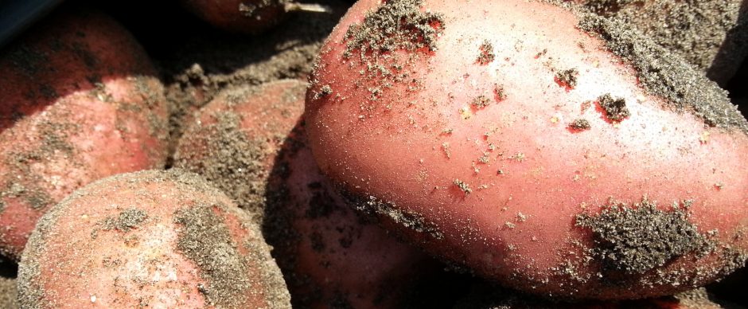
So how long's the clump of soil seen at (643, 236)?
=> From one end to the other, the clump of soil seen at (643, 236) is roughly 1.3 in.
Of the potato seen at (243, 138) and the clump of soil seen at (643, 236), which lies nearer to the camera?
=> Looking at the potato seen at (243, 138) and the clump of soil seen at (643, 236), the camera sits closer to the clump of soil.
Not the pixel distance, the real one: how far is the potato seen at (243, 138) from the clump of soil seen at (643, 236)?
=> Measured point to point, the potato seen at (243, 138) and the clump of soil seen at (643, 236) are 4.7 in apart.
